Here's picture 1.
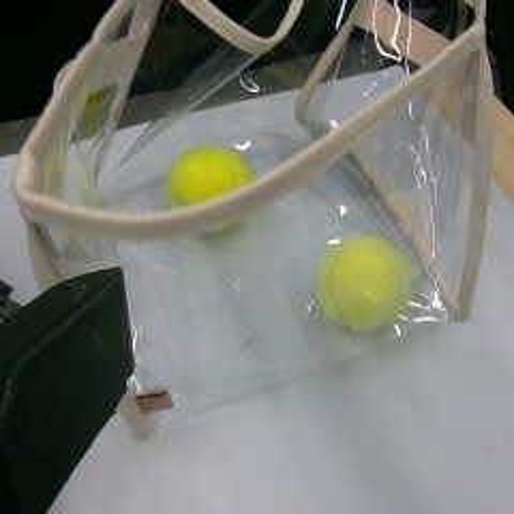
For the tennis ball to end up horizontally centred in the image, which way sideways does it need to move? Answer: Left
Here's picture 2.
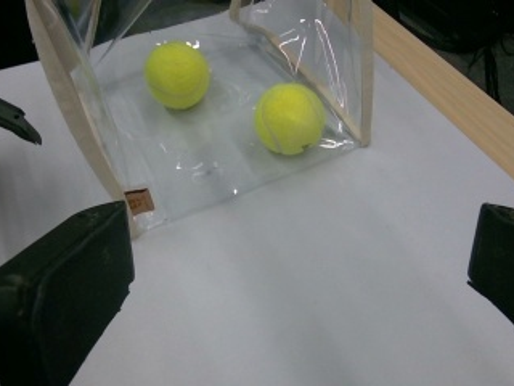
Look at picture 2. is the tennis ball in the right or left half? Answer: Left
